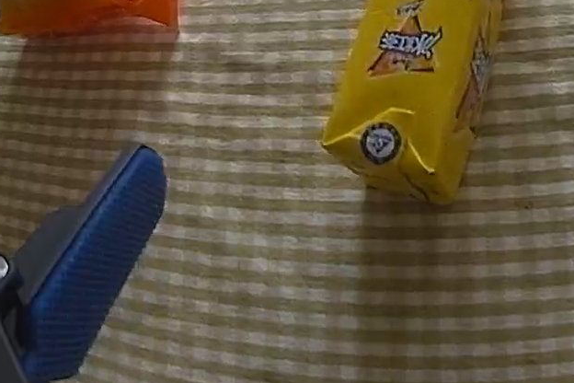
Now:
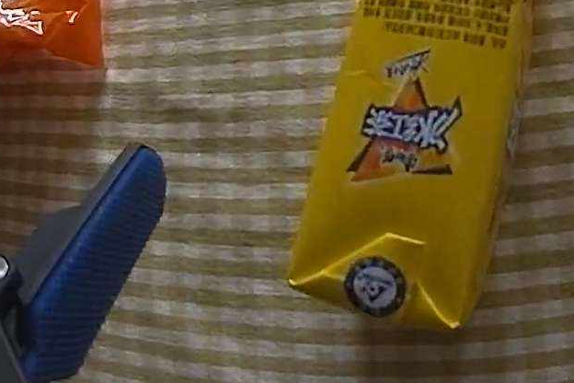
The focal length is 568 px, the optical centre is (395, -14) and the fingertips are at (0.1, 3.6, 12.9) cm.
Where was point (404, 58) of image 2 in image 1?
[408, 4]
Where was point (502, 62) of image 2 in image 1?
[471, 10]
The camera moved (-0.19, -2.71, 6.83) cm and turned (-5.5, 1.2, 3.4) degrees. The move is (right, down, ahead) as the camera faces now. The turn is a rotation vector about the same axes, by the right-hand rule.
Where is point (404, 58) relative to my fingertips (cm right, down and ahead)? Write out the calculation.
Same point in image 1: (408, 4)
Lens distortion: small
Corrected for the turn = (408, 4) rotated by (5.5, -1.2, -3.4) degrees = (396, -51)
Parallax in y = -51 - 58 = -109 px
Pixels from centre = -51 - (-14) = -37 px
Depth = (focal length · move down - pixels from centre · move ahead) / parallax = (568 · (-2.71) - (-37) · 6.83) / (-109) = (-1539.28 - (-252.71)) / (-109) = -1286.57 / (-109) = 11.8 cm
Right of the camera = (x - centre x) · depth / focal length = (404 - 395) · 11.8 / 568 = 0.2 cm
Down from the camera = (y - centre y) · depth / focal length = (58 - (-14)) · 11.8 / 568 = 1.5 cm
Offset = (right, down, depth) - fingertips = (0.2, 1.5, 11.8) - (0.1, 3.6, 12.9) = (0.1, -2.1, -1.1) cm
Between the fingers? no
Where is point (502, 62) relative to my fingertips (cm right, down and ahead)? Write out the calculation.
Same point in image 1: (471, 10)
Lens distortion: small
Corrected for the turn = (471, 10) rotated by (5.5, -1.2, -3.4) degrees = (459, -49)
Parallax in y = -49 - 62 = -111 px
Pixels from centre = -49 - (-14) = -35 px
Depth = (focal length · move down - pixels from centre · move ahead) / parallax = (568 · (-2.71) - (-35) · 6.83) / (-111) = (-1539.28 - (-239.05)) / (-111) = -1300.23 / (-111) = 11.7 cm
Right of the camera = (x - centre x) · depth / focal length = (502 - 395) · 11.7 / 568 = 2.2 cm
Down from the camera = (y - centre y) · depth / focal length = (62 - (-14)) · 11.7 / 568 = 1.6 cm
Offset = (right, down, depth) - fingertips = (2.2, 1.6, 11.7) - (0.1, 3.6, 12.9) = (2.1, -2.0, -1.2) cm
Between the fingers? no
